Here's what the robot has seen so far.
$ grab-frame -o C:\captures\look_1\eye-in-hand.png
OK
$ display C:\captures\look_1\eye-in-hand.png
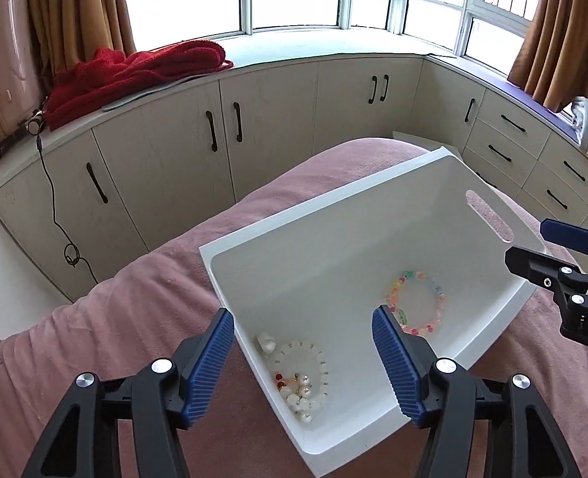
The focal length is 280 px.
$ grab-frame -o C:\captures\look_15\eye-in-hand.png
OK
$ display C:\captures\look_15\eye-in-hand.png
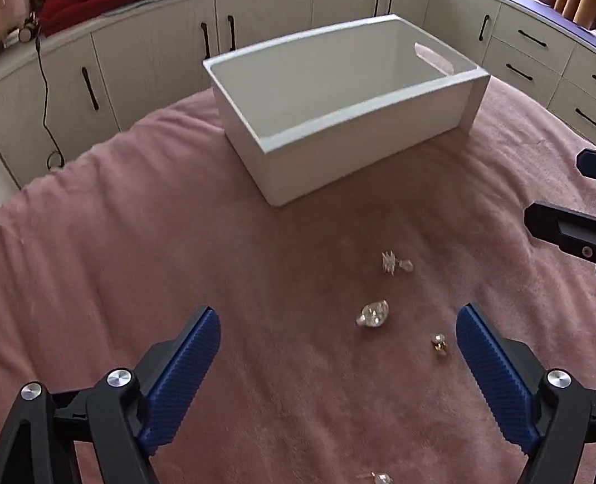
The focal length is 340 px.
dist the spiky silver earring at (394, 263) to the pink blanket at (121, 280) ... 0.260 m.
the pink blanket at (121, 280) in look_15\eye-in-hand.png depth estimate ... 0.301 m.
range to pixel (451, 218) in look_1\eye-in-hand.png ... 0.315 m.
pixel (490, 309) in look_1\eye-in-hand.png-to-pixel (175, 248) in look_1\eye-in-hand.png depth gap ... 0.090 m.
